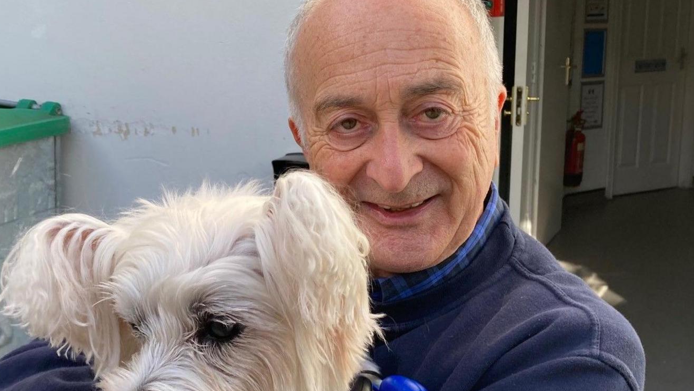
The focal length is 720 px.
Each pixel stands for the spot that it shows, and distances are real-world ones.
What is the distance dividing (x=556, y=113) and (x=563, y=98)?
1.22ft

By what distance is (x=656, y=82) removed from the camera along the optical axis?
7898mm

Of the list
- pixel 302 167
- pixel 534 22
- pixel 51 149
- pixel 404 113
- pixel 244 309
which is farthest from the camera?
pixel 534 22

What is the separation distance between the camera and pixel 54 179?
2.70m

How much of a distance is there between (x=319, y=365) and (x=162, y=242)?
288 mm

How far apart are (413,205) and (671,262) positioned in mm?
5234

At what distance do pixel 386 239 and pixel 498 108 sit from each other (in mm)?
367

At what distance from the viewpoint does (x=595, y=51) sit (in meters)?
7.45

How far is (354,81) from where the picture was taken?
118cm

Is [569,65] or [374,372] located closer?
[374,372]

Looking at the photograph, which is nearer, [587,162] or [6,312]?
[6,312]

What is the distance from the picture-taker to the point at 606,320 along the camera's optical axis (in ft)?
3.38

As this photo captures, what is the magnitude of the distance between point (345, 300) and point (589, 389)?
35 cm

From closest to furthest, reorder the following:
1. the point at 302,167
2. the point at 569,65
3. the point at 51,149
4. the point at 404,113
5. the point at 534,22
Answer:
the point at 404,113
the point at 302,167
the point at 51,149
the point at 534,22
the point at 569,65

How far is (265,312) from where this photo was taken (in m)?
1.02

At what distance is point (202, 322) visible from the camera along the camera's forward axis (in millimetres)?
1045

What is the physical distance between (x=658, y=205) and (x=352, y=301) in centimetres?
744

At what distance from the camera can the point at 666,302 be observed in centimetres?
493

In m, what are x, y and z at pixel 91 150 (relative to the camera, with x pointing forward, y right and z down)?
(2.78, -0.97, -0.17)

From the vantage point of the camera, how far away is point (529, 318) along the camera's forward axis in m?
1.05

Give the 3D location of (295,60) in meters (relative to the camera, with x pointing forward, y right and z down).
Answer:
(1.31, -0.09, -0.24)

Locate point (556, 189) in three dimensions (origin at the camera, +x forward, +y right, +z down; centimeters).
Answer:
(583, 170, -4)

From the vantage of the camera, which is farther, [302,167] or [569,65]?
[569,65]
